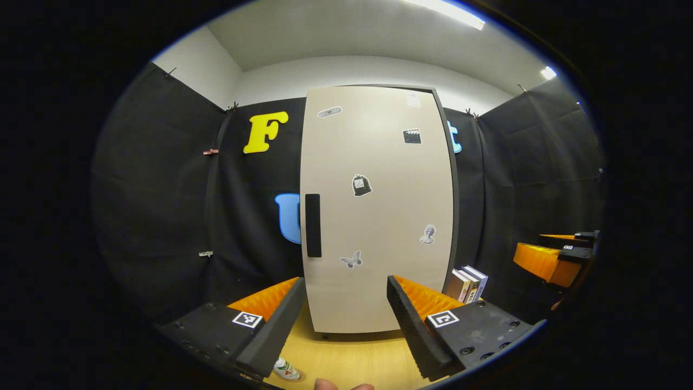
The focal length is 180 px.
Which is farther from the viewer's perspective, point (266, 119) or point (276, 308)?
point (266, 119)

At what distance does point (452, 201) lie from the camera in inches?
14.05

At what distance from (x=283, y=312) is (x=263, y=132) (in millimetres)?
1090

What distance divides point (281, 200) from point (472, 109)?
1.630m

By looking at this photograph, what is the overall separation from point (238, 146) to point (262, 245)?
0.706m

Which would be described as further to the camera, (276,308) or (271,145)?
(271,145)

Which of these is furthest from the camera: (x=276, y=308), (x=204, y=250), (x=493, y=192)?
(x=493, y=192)

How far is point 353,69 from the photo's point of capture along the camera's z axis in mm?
1001

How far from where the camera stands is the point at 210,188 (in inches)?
33.14

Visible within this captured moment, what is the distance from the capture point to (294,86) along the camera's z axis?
1.016 metres

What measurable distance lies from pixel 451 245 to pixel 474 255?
92.2cm

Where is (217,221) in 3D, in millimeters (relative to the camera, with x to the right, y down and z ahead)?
(-781, 172, 849)

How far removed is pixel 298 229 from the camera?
86.0 cm

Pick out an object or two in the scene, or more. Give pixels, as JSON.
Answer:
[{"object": "cabinet", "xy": [379, 216]}]

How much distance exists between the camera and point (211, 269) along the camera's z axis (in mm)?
764

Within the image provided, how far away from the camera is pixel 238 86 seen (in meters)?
1.004

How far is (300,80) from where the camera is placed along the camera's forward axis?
1023 mm

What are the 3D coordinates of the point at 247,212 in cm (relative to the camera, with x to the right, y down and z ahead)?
(-55.8, 9.6, 87.5)
